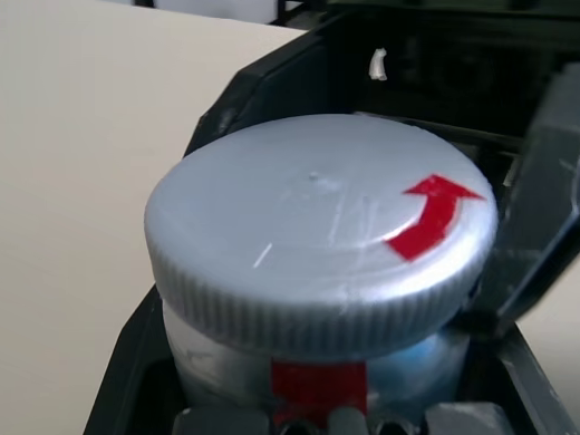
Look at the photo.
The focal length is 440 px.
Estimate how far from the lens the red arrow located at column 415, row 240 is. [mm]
Approx. 64 millimeters.
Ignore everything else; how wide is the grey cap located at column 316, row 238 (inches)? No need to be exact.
Approx. 2 inches.
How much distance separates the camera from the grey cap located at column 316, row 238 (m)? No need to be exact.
Approx. 0.07 meters.
